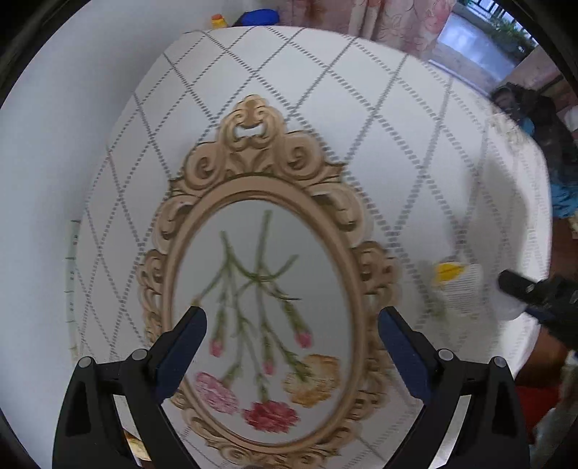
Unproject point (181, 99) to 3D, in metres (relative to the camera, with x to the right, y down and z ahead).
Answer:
(-0.099, -0.135, 0.155)

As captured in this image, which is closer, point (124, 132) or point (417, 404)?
point (417, 404)

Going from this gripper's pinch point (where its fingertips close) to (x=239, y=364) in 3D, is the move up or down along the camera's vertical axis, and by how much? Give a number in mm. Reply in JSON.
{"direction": "down", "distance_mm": 59}

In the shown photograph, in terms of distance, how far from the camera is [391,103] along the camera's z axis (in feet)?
0.47

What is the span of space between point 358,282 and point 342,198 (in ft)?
0.19

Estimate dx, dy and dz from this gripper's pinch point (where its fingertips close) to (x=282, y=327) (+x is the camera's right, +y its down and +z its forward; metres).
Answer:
(-0.004, 0.023, 0.017)

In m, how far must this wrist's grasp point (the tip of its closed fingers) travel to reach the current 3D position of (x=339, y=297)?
0.04

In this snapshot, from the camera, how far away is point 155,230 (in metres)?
0.16

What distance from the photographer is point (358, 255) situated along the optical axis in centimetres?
14.2

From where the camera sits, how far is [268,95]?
14.9cm

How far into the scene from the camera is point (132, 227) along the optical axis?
0.509 ft

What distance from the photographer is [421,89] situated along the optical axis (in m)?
0.14

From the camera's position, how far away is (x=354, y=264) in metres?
0.14

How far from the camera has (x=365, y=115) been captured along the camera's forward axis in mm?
143

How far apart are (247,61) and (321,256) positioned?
0.19 m

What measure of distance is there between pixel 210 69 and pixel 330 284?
0.726 ft

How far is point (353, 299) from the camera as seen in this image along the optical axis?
5.59 inches

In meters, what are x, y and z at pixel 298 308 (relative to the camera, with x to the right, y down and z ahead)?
(0.006, 0.044, 0.146)

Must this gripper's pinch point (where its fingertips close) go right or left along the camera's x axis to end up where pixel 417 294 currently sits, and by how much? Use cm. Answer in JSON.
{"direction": "right", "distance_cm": 9.3}

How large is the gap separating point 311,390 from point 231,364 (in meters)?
0.07

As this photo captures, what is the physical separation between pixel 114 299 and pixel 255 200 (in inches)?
6.40

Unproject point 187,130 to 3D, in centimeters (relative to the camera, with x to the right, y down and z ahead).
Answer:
(-8.4, -9.5, 15.3)

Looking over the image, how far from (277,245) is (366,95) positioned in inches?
5.61
